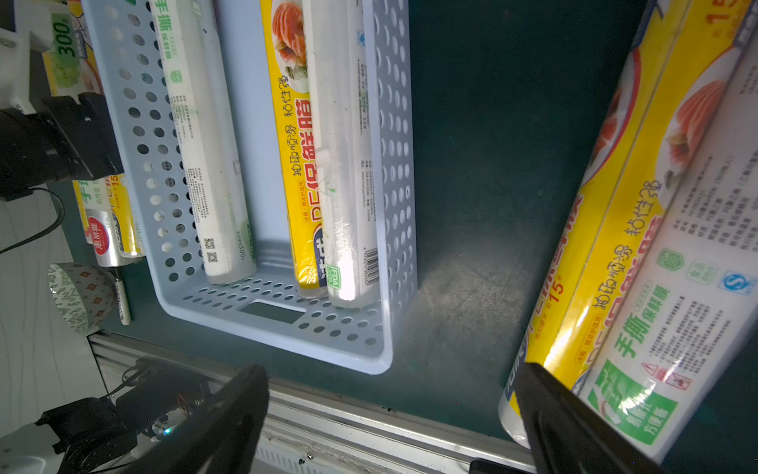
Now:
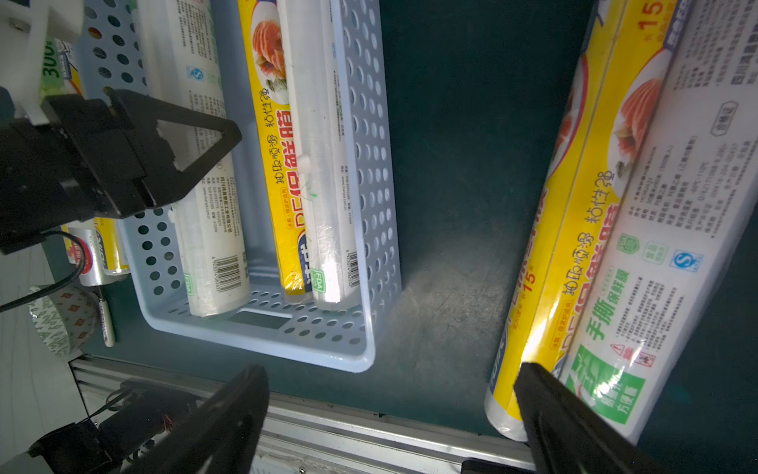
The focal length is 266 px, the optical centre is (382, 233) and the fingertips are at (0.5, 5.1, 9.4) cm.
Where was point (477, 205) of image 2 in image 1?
[502, 207]
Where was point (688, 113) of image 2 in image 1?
[753, 121]
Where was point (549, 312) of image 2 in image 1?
[575, 324]
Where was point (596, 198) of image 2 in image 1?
[639, 209]
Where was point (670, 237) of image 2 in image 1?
[721, 256]
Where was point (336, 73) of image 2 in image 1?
[361, 62]
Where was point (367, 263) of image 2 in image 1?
[388, 264]
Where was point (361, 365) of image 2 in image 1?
[377, 368]
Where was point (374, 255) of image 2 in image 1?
[394, 255]
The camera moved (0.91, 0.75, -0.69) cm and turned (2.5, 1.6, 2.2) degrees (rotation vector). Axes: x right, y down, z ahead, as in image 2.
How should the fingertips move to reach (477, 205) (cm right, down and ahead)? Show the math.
Same point in image 1: (502, 207)
Lens distortion: small
Without the rotation = (502, 207) rotated by (-2.5, -1.6, -2.2) degrees = (492, 215)
Shift in x = 492 - 477 = 15 px
Pixels from centre = 492 - 382 = 110 px
Depth = (focal length * move right - pixels from centre * move ahead) / shift = (266 * 0.91 - 110 * (-0.69)) / 15 = (242.06 - (-75.9)) / 15 = 317.96 / 15 = 21.2 cm
Right of the camera = (x - centre x) * depth / focal length = (477 - 382) * 21.2 / 266 = 7.6 cm
Down from the camera = (y - centre y) * depth / focal length = (205 - 233) * 21.2 / 266 = -2.2 cm
Offset = (right, down, depth) - fingertips = (7.6, -2.2, 21.2) - (0.5, 5.1, 9.4) = (7.1, -7.3, 11.8) cm
Between the fingers? no
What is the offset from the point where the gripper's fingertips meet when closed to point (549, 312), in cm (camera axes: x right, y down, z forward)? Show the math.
Same point in image 1: (575, 324)
Lens distortion: small
Without the rotation = (575, 324) rotated by (-2.5, -1.6, -2.2) degrees = (570, 328)
Shift in x = 570 - 549 = 21 px
Pixels from centre = 570 - 382 = 188 px
Depth = (focal length * move right - pixels from centre * move ahead) / shift = (266 * 0.91 - 188 * (-0.69)) / 21 = (242.06 - (-129.72)) / 21 = 371.78 / 21 = 17.7 cm
Right of the camera ≈ 11.1 cm
Down from the camera ≈ 4.9 cm
Offset = (right, down, depth) - fingertips = (11.1, 4.9, 17.7) - (0.5, 5.1, 9.4) = (10.6, -0.2, 8.3) cm
Between the fingers? no
